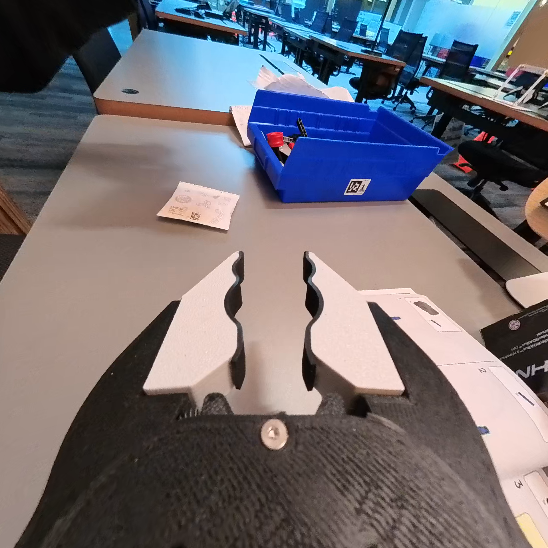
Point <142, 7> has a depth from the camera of 2.074 meters.
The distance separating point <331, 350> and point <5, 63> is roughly 0.453 meters.
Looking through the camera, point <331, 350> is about 0.072 meters away.
